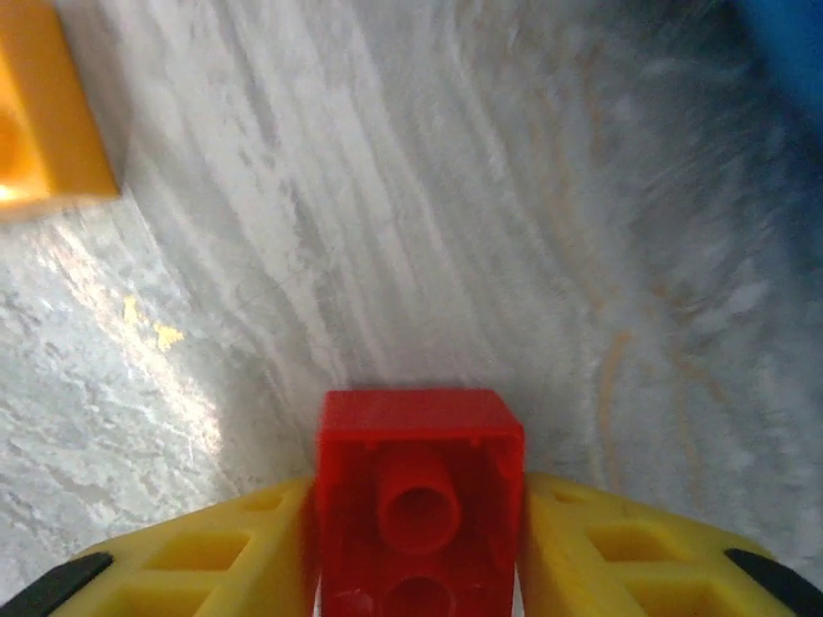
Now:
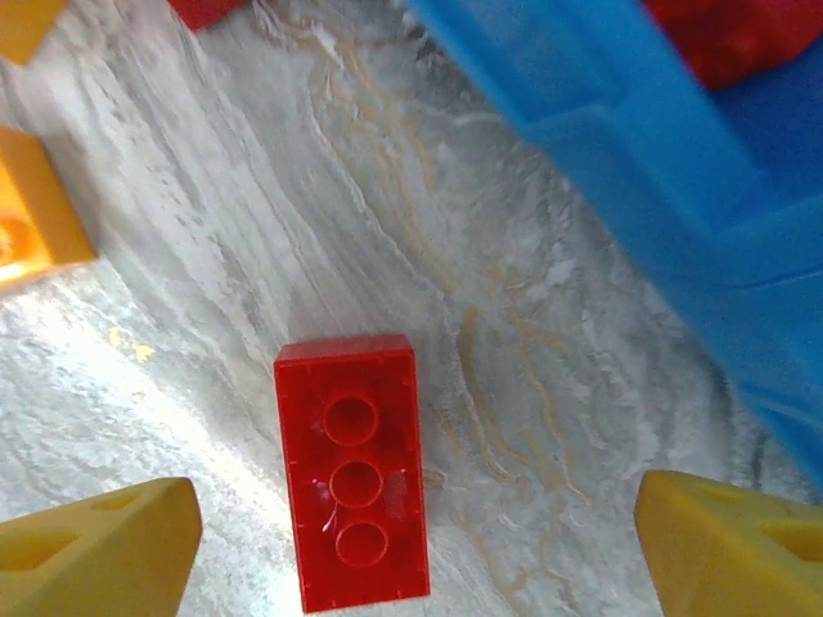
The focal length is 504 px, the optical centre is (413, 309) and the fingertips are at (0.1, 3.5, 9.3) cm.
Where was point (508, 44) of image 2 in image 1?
out of view
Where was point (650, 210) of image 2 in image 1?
out of view
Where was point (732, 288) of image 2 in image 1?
out of view
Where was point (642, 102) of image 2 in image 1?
out of view
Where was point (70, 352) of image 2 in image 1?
[65, 325]
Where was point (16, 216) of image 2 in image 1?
[6, 115]
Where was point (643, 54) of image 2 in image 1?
out of view
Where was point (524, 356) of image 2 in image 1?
[677, 404]
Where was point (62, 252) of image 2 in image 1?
[67, 178]
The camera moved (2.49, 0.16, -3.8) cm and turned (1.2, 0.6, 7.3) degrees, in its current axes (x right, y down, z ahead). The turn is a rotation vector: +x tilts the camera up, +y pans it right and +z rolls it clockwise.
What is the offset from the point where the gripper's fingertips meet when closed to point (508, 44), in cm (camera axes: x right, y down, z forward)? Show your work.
Match in image 1: out of view, so can't triangulate
Depth ~ 9.0 cm
Right of the camera = (x - centre x) * depth / focal length = (508 - 413) * 9.0 / 504 = 1.7 cm
Down from the camera = (y - centre y) * depth / focal length = (44 - 309) * 9.0 / 504 = -4.7 cm
From the fingertips = (right, down, depth) - fingertips = (1.7, -4.7, 9.0) - (0.1, 3.5, 9.3) = (1.6, -8.2, -0.3) cm
Is that point where the fingertips would close? no
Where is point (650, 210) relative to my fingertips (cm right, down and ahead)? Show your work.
Match in image 1: out of view, so can't triangulate
Depth ~ 9.1 cm
Right of the camera = (x - centre x) * depth / focal length = (650 - 413) * 9.1 / 504 = 4.3 cm
Down from the camera = (y - centre y) * depth / focal length = (210 - 309) * 9.1 / 504 = -1.8 cm
From the fingertips = (right, down, depth) - fingertips = (4.3, -1.8, 9.1) - (0.1, 3.5, 9.3) = (4.2, -5.3, -0.2) cm
Is that point where the fingertips would close? no
